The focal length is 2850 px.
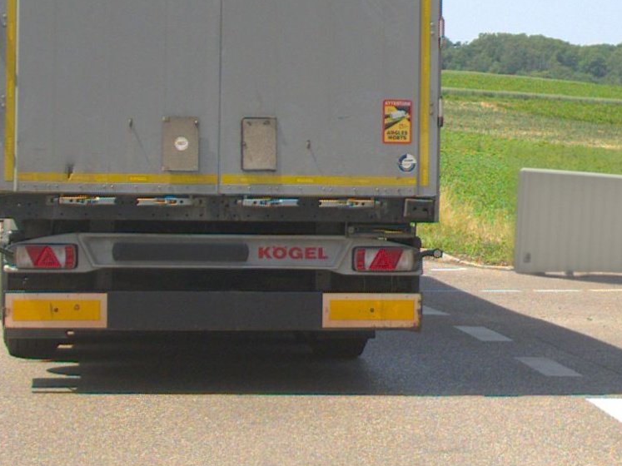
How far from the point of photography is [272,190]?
1564cm

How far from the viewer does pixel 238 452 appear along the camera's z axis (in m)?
13.8

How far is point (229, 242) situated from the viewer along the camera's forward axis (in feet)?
62.4

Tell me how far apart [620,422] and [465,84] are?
6.70 feet

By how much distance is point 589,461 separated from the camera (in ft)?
45.0

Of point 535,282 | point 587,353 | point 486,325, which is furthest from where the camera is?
point 535,282

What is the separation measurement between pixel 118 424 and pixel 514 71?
293cm

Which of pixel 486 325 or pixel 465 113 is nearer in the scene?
pixel 465 113

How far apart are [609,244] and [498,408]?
15584mm

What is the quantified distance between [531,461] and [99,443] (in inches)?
83.9

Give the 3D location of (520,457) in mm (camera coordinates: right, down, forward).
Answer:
(1023, 1087, 13944)

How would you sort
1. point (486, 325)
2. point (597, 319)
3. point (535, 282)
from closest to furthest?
point (486, 325) → point (597, 319) → point (535, 282)

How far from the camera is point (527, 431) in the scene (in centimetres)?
1499

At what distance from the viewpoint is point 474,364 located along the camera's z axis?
19.3m

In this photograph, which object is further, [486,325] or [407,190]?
[486,325]

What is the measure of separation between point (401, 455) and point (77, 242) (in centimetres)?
466

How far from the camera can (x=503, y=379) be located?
59.3 ft

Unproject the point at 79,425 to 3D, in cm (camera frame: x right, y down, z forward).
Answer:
(-121, 100, 1505)

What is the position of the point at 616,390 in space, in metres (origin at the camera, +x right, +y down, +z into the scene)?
(1.87, 0.96, 17.42)

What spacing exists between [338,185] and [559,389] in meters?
2.49

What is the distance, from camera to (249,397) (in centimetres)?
1656

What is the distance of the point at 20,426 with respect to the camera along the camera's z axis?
1487 cm

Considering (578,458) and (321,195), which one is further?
(321,195)
